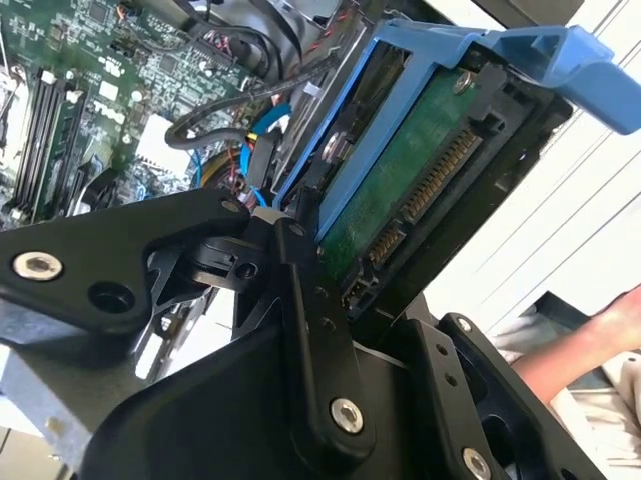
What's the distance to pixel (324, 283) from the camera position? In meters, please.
0.096 m
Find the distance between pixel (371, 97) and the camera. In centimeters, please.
14.4 cm
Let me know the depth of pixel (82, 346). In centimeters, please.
6.3 cm
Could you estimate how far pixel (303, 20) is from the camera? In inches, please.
12.4 in
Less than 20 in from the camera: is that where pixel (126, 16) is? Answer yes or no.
Yes
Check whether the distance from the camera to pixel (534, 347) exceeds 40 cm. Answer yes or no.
Yes
